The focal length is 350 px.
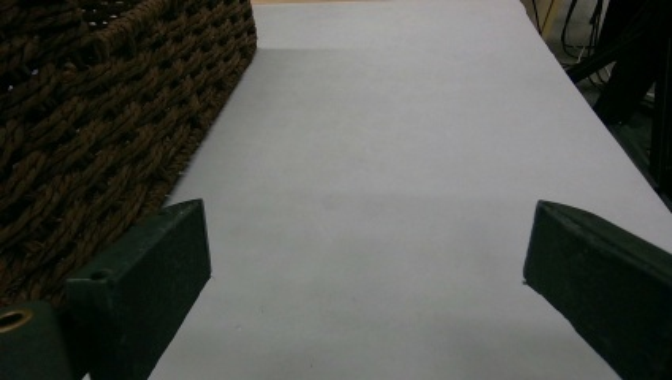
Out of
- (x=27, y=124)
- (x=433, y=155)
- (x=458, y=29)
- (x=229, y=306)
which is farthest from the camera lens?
(x=458, y=29)

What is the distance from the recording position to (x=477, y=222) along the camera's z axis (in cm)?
18.3

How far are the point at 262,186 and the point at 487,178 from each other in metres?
0.136

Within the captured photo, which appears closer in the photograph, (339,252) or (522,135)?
(339,252)

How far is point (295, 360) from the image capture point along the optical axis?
0.454ft

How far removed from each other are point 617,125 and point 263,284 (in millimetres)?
1459

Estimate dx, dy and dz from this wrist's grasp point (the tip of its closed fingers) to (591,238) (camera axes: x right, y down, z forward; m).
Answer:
(0.044, 0.004, -0.041)

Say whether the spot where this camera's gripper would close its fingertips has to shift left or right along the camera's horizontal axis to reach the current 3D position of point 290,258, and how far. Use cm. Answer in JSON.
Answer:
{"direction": "left", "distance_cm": 3.1}

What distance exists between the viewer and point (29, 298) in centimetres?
12.4

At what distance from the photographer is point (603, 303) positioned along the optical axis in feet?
0.226

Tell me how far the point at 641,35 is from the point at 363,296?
1.197 meters

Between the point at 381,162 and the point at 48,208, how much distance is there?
0.549 ft

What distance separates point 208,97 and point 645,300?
253 mm

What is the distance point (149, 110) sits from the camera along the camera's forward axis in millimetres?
184

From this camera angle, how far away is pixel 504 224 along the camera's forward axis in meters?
0.182

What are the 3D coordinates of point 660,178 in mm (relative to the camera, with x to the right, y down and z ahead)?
(842, -30, 888)

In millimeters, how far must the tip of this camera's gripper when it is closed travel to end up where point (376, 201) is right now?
86

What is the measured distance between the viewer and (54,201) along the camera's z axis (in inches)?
5.15

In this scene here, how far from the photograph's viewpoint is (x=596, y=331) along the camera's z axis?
2.80 inches

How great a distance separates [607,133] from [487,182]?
105 mm

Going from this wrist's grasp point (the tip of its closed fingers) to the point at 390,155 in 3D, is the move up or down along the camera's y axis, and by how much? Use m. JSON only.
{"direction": "up", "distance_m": 0.029}

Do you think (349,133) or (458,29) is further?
(458,29)

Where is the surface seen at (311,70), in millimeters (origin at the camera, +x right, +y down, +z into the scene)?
(-22, -110, 316)

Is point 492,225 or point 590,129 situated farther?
point 590,129

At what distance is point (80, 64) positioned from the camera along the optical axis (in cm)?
13.7

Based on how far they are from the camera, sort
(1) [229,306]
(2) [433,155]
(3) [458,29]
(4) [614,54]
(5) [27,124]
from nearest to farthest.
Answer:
(5) [27,124], (1) [229,306], (2) [433,155], (3) [458,29], (4) [614,54]

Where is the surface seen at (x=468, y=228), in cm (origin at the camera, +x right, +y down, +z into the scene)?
(7.0, 2.1, 18.1)
